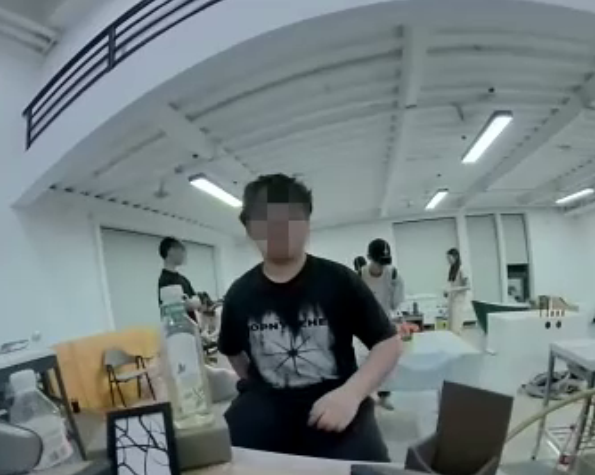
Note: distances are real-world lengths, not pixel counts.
Input: distance the point at (148, 265) and the point at (89, 271)
Output: about 1.07 metres
Input: is the camera less than 5.1 metres away from the point at (148, 265)
Reply YES or NO.
Output: YES
Input: What is the distance between the point at (132, 353) and the point at (104, 157), measured point to point?
Output: about 2.45 metres
Input: Which is the far one, the point at (132, 353) or the point at (104, 157)?
Output: the point at (132, 353)
Input: The point at (371, 118) — depth?
Output: about 2.94 metres
Input: How far is the point at (371, 118) located from the point at (351, 406)?
Output: about 2.97 metres
